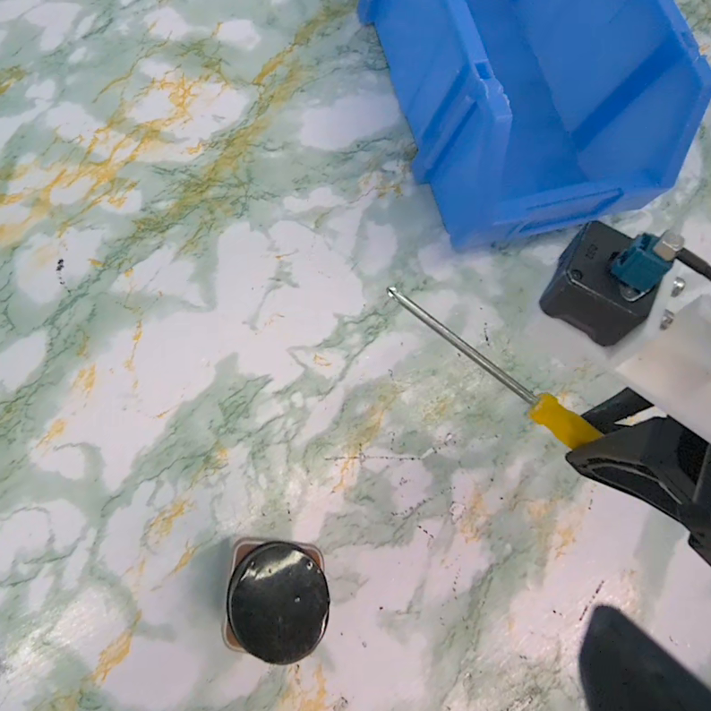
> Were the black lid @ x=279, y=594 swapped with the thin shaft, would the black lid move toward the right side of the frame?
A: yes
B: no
A
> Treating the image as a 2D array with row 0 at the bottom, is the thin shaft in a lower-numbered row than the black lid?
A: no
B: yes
A
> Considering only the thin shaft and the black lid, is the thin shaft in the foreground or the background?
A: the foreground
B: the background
B
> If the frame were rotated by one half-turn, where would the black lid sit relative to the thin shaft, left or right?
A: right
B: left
A
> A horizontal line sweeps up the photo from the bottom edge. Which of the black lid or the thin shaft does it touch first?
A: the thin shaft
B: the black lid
B
